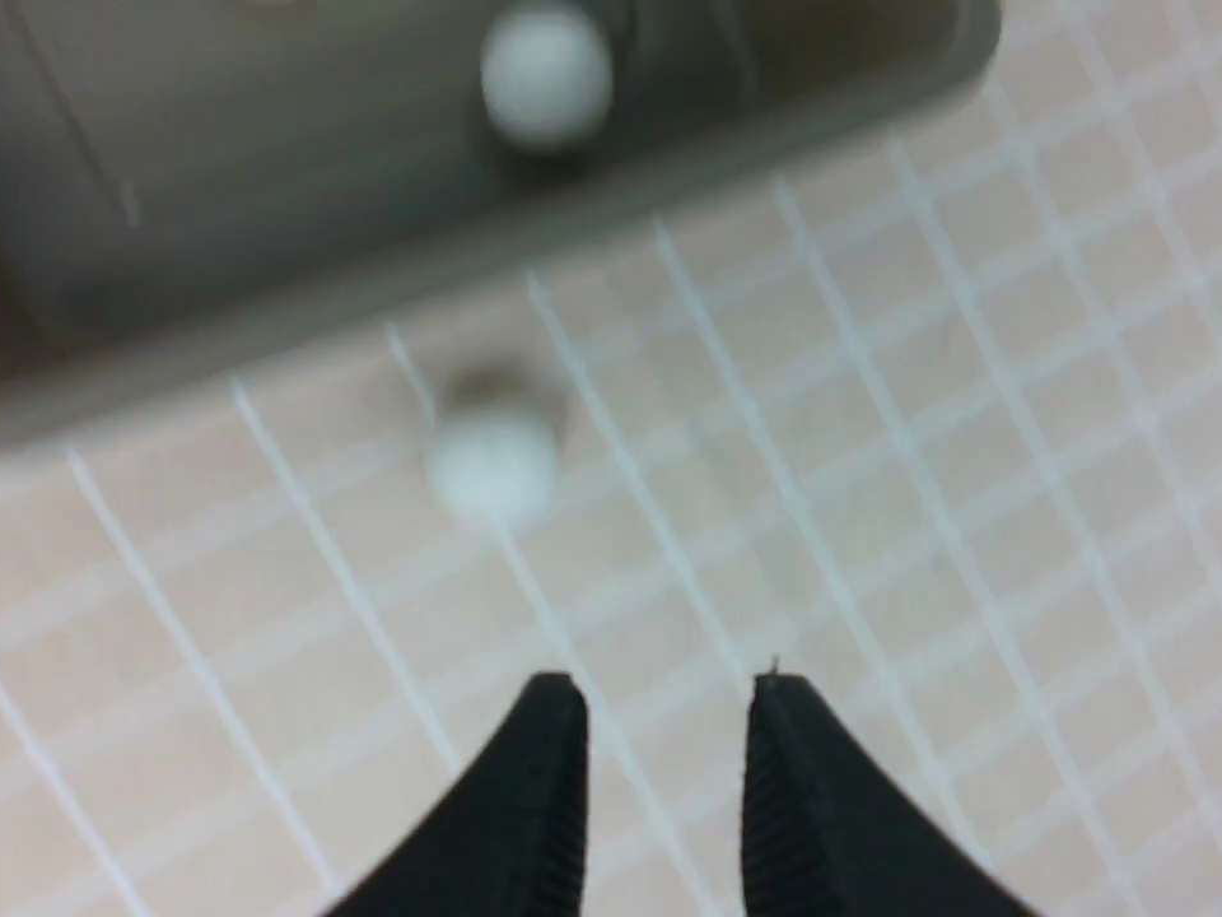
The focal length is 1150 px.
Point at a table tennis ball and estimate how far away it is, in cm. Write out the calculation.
Location: (549, 59)
Endpoints: (481, 76), (614, 76)
Size in pixels = 614 - 481 = 133 px
True size ≈ 3.9 cm
Depth = focal length * true size / size in pixels = 1150 * 3.9 / 133 = 33.7 cm
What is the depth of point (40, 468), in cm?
32.2
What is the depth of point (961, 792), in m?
0.410
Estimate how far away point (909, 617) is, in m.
0.404
